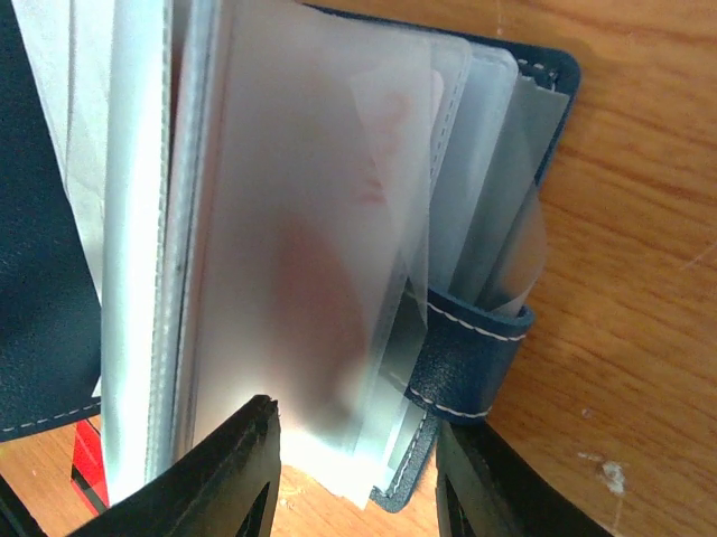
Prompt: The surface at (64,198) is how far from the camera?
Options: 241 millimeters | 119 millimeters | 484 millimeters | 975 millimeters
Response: 119 millimeters

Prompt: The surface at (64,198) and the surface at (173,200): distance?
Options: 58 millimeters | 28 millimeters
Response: 58 millimeters

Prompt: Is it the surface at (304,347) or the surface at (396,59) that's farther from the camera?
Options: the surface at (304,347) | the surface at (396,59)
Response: the surface at (304,347)

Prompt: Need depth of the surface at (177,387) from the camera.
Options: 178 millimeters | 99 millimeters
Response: 99 millimeters

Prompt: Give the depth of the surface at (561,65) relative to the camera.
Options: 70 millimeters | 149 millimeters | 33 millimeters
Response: 70 millimeters

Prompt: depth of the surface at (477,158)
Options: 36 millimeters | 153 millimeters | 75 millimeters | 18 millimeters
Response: 75 millimeters

